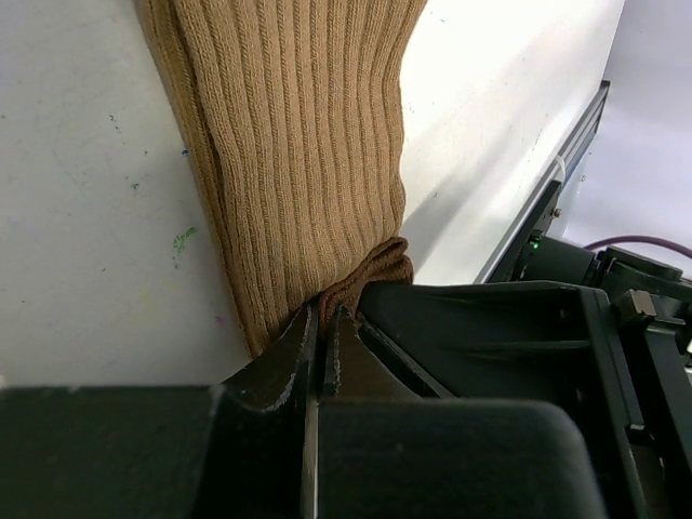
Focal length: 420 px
how far forward along the gripper's pointing direction is the ribbed tan-brown fabric sock at (284, 94) relative to the finger tips
Answer:
About 16 millimetres.
How far do I need to slide sideways to line up with the ribbed tan-brown fabric sock at (284, 94)?
Answer:
9 millimetres left.
